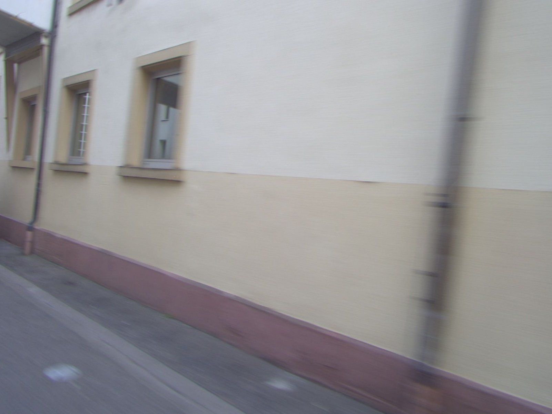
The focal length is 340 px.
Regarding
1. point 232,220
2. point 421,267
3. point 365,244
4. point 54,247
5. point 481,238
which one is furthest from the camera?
point 54,247

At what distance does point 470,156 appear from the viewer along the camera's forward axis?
2.46m

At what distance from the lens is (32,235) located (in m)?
7.13

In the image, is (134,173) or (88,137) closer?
(134,173)

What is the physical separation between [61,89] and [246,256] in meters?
5.72

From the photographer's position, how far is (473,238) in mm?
2408

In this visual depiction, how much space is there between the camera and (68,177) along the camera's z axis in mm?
6474

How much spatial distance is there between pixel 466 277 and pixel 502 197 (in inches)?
23.1

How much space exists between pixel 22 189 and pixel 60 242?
255 centimetres

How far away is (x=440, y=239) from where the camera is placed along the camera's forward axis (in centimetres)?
248

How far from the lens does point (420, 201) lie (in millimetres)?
2656

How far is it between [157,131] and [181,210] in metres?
1.82

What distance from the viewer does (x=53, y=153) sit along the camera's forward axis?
22.7ft

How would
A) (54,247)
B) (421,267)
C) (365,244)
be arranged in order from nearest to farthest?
(421,267), (365,244), (54,247)

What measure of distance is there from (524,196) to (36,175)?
28.2 feet

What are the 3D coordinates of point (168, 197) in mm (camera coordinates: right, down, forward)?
(-1443, -125, 4598)

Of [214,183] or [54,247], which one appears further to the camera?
[54,247]

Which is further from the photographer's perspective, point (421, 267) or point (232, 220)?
point (232, 220)

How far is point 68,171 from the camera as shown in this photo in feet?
21.2

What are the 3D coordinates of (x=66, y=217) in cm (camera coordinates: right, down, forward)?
(-393, 20, 646)

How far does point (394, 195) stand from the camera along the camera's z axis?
2.77 m

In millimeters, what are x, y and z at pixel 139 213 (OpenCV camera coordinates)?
(-1986, 85, 4989)

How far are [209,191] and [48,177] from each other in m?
4.90
